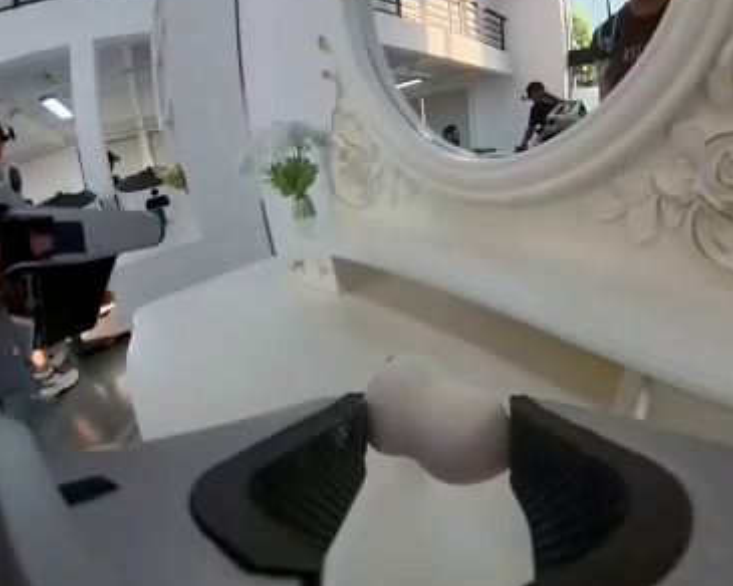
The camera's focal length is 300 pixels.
Pixel x=246, y=217: less than 200 cm from camera? (Y/N)
Y.
From the camera, how far is the pale rounded sponge?
10.4 cm, roughly.
the depth at pixel x=306, y=31?
It's about 45.8 cm away.
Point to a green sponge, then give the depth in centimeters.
I don't see the green sponge anywhere in the frame.
